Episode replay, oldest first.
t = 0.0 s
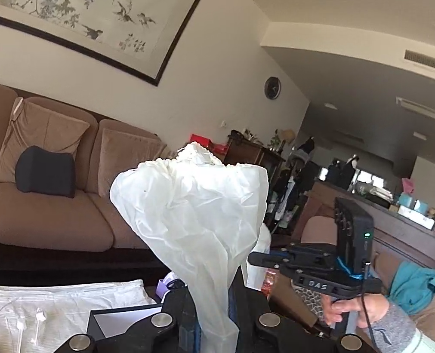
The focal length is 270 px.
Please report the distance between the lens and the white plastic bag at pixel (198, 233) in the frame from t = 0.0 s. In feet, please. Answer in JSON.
{"answer_ft": 0.3}
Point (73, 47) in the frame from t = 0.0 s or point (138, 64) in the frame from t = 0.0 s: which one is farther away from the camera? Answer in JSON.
{"answer": "point (138, 64) in the frame from t = 0.0 s"}
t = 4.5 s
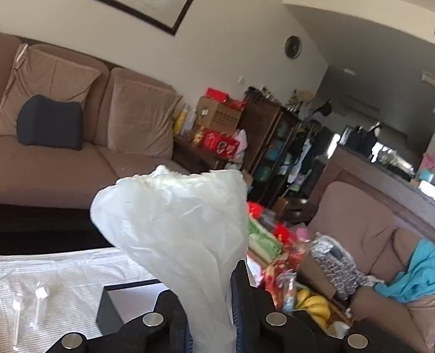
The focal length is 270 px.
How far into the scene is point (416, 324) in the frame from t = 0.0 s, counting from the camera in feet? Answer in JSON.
{"answer_ft": 3.4}
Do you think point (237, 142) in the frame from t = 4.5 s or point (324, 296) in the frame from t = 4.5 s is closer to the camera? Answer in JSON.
{"answer": "point (324, 296) in the frame from t = 4.5 s"}
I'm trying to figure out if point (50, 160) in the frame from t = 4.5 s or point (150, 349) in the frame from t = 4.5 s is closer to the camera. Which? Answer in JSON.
{"answer": "point (150, 349) in the frame from t = 4.5 s"}
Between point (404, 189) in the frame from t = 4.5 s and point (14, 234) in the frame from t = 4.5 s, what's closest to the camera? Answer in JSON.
{"answer": "point (14, 234) in the frame from t = 4.5 s"}
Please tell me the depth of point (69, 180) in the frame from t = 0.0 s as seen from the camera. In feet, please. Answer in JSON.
{"answer_ft": 4.6}
